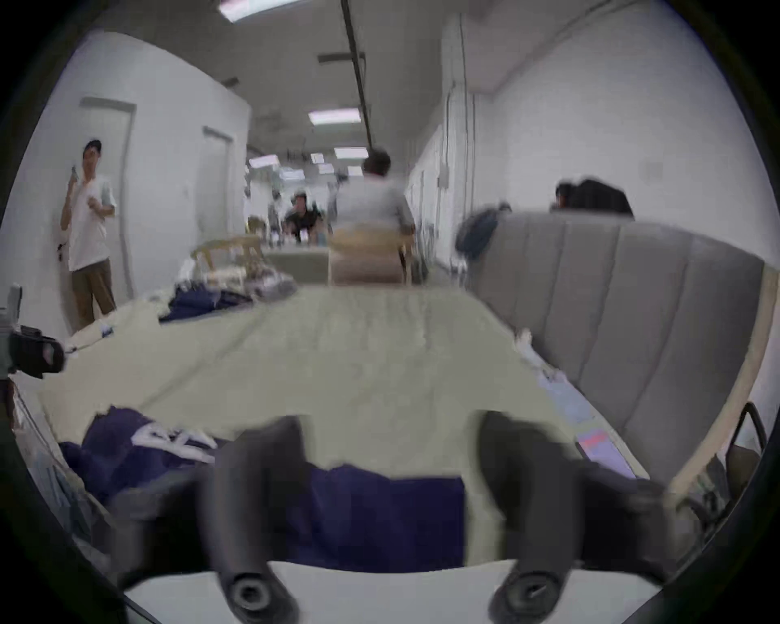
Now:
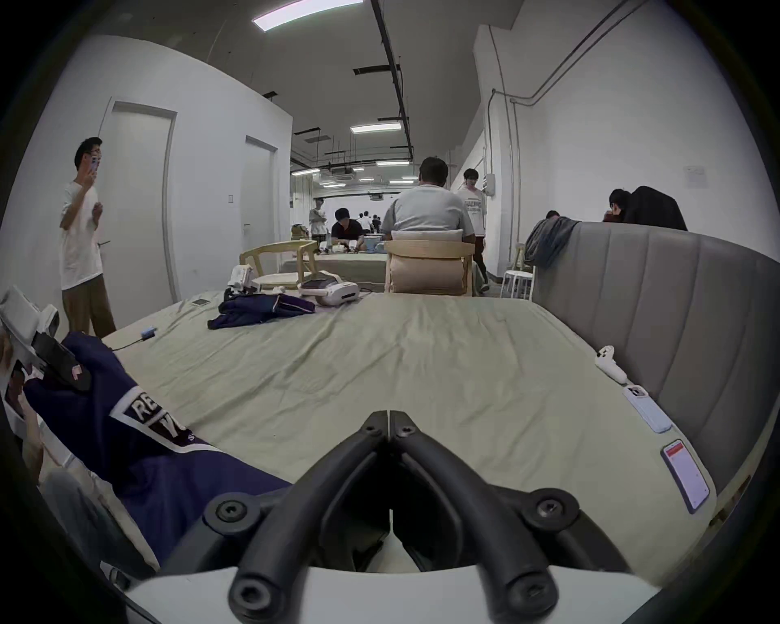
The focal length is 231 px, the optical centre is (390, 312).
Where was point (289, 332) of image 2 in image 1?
[226, 324]
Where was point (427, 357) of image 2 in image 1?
[340, 342]
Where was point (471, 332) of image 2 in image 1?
[390, 320]
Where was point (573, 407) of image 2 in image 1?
[472, 390]
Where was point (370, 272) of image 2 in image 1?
[318, 263]
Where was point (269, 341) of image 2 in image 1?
[207, 333]
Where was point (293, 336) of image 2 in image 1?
[230, 327]
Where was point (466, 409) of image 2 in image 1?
[361, 388]
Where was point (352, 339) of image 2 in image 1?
[278, 328]
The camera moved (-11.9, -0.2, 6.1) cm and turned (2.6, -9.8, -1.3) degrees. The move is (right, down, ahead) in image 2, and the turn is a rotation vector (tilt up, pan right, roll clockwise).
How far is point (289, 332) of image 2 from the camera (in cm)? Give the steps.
In image 1: (226, 324)
Lens distortion: too large to triangulate
Estimated depth ~ 64.9 cm
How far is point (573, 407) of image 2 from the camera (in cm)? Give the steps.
In image 1: (472, 390)
Lens distortion: too large to triangulate
Estimated depth ~ 32.4 cm
